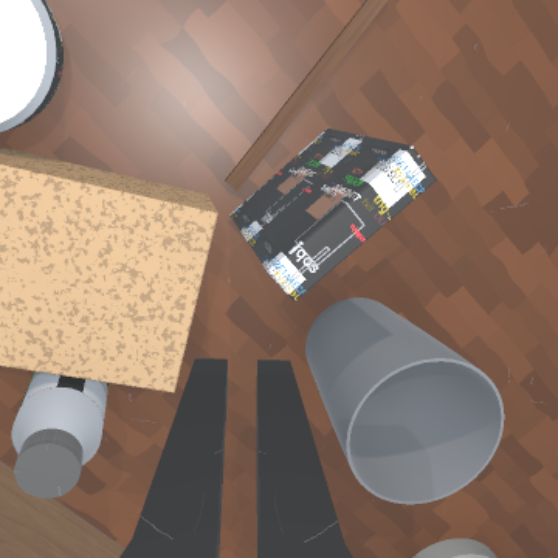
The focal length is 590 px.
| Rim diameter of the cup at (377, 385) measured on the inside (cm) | 7.9 |
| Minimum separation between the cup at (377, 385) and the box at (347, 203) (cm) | 6.4 |
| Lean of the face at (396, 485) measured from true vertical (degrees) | 3 |
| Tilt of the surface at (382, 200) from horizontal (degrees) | 0 |
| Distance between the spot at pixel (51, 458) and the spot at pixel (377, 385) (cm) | 15.6 |
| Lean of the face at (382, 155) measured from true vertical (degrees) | 0 |
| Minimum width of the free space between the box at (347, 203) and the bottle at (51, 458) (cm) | 11.8 |
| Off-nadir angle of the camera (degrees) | 21 |
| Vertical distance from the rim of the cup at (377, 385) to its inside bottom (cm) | 10.5 |
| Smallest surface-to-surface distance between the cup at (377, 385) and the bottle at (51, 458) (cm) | 12.2 |
